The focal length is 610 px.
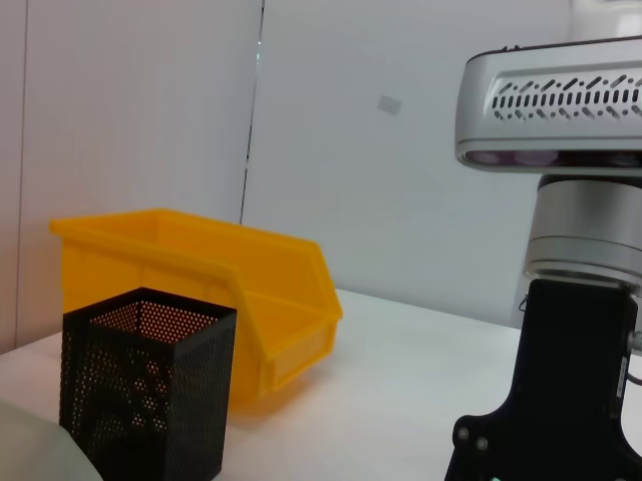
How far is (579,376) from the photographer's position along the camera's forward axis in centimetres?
27.1

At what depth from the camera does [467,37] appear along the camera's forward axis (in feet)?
2.57

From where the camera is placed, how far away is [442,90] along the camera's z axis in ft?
2.63

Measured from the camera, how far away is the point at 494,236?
812mm

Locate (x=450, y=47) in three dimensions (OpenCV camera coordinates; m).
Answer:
(0.176, -0.252, 0.792)

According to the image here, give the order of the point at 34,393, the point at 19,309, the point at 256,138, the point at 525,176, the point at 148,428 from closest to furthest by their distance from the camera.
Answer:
the point at 148,428
the point at 34,393
the point at 19,309
the point at 525,176
the point at 256,138

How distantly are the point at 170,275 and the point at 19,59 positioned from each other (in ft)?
0.75

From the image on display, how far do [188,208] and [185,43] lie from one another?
0.20m

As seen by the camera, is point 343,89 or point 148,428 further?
point 343,89

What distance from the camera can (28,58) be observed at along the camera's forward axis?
0.52 m

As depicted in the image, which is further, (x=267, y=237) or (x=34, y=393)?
(x=267, y=237)

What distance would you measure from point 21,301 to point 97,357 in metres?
0.27

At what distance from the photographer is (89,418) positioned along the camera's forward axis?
0.34 meters

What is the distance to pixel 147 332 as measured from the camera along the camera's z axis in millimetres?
404

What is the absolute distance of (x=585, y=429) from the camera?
0.27 metres

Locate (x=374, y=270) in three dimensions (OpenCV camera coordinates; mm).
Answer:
(86, 39, 867)

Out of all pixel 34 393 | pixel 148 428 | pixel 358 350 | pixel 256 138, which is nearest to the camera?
pixel 148 428

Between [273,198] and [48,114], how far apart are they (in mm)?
395

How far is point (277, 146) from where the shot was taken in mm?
886

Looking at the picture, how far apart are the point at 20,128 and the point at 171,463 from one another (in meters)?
0.34

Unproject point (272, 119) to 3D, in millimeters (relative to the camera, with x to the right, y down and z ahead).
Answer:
(-60, -178, 882)

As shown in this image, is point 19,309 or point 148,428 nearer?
point 148,428

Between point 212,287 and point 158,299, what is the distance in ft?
0.19
